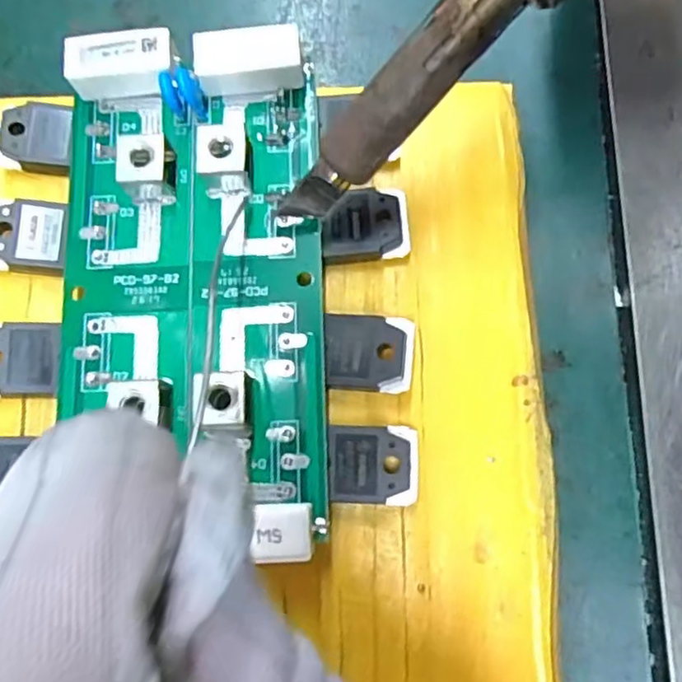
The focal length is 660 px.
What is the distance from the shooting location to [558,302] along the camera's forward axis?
0.522ft

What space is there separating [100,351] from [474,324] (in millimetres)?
79

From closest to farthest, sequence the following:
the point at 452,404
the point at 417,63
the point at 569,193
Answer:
1. the point at 417,63
2. the point at 452,404
3. the point at 569,193

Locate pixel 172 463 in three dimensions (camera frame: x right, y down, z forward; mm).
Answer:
(-20, 14, 77)

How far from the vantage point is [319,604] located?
5.13 inches

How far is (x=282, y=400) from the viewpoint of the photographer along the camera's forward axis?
130 millimetres

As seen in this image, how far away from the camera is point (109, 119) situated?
0.476ft

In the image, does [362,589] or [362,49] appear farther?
[362,49]

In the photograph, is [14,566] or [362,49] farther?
[362,49]

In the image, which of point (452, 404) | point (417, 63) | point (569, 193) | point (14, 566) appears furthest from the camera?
point (569, 193)

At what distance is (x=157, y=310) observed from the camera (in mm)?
135

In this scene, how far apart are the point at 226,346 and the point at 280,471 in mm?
27

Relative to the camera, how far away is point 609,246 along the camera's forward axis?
16.0cm

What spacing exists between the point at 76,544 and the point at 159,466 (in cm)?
1.4

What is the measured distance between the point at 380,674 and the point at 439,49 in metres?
0.115

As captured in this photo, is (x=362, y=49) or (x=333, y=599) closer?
(x=333, y=599)

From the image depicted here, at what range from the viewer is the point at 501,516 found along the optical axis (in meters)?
0.133

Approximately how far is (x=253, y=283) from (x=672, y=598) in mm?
112

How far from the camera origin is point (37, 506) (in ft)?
0.228

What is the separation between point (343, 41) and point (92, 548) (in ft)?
0.490

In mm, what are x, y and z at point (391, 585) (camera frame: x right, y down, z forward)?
(10, 49, 131)

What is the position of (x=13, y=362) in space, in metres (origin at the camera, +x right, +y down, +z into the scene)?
(-0.067, 0.004, 0.134)

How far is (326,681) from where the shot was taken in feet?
0.256
